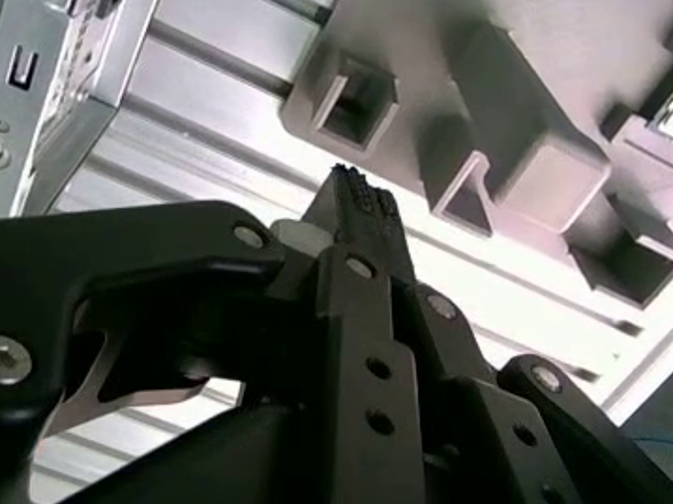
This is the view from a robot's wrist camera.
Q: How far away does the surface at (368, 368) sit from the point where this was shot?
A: 96 millimeters.
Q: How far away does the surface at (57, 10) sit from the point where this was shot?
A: 176 millimeters.
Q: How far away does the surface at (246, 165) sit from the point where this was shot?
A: 386 millimeters.
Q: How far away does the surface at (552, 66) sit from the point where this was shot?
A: 354 millimeters.
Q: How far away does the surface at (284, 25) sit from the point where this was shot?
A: 349 millimeters.
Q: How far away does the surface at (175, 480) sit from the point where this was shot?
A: 72 millimeters.
